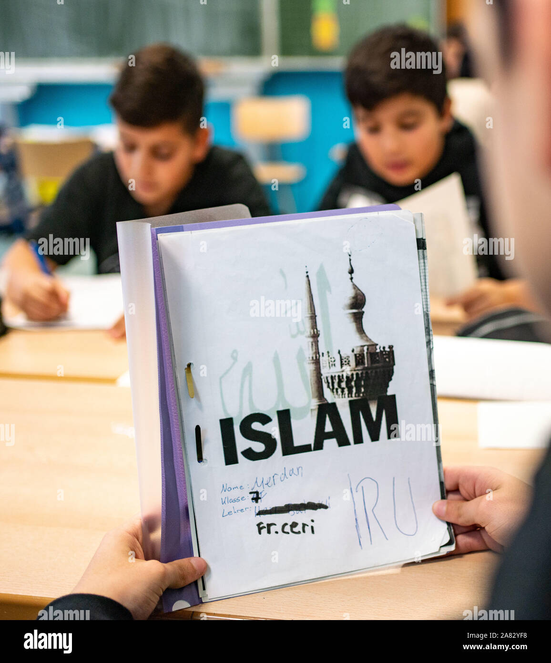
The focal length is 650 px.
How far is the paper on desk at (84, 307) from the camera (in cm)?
155.8
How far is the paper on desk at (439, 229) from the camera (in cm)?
146.6
